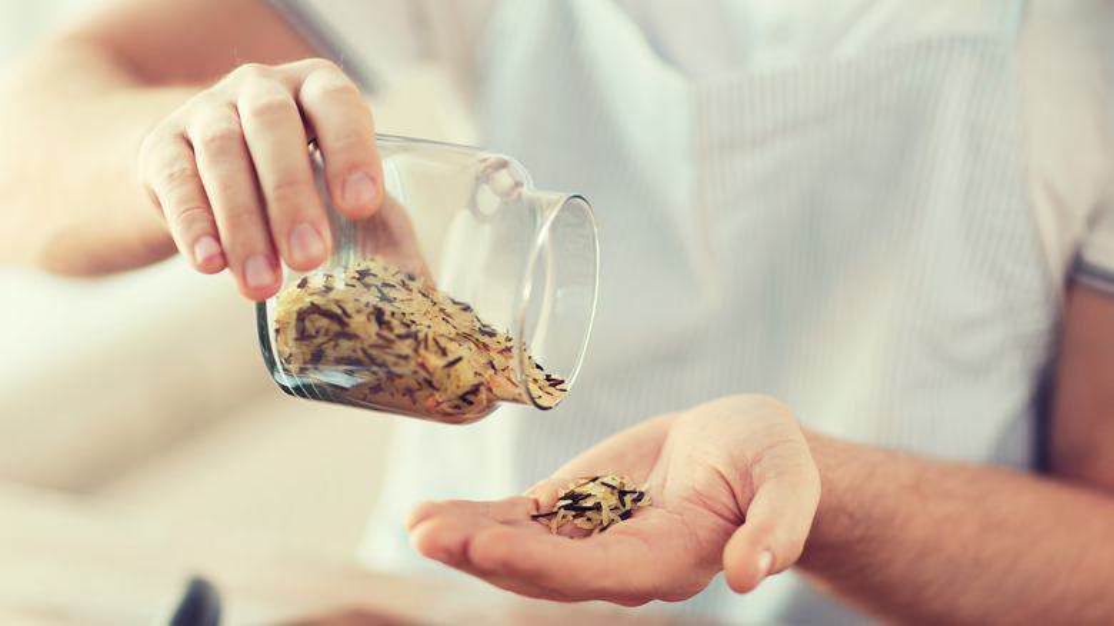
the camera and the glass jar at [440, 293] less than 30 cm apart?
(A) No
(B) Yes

A

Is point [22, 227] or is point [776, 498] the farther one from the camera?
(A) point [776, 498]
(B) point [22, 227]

B

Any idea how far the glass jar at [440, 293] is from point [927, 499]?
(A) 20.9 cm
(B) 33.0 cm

B

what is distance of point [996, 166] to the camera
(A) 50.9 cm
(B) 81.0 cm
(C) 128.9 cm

B

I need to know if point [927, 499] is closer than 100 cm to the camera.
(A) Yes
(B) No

A

